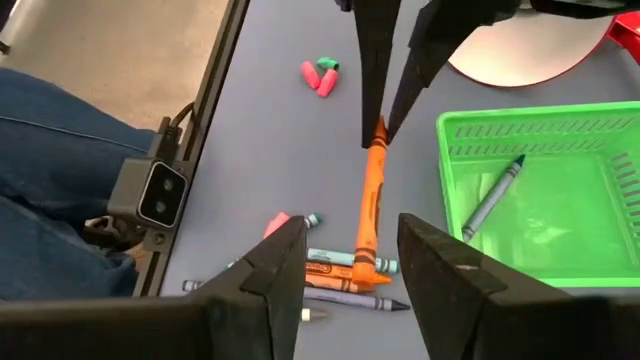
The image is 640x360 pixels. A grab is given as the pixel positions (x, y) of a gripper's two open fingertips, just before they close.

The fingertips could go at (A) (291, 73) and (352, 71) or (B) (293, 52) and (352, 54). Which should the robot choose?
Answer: A

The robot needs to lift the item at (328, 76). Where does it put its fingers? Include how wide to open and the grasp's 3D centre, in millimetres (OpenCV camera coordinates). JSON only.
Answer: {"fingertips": [[293, 81], [351, 71]], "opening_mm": 56, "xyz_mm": [3, -96, 303]}

